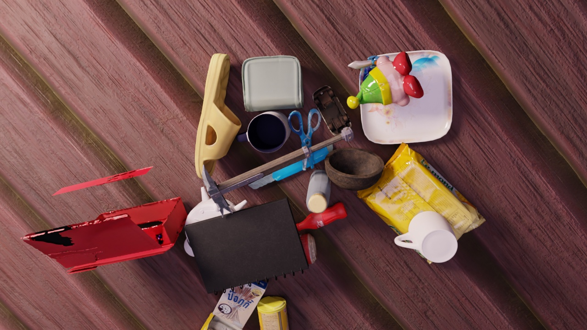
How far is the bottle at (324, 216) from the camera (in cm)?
93.6
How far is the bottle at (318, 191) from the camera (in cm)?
86.1
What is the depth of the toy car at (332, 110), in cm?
89.0
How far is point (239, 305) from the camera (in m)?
0.961
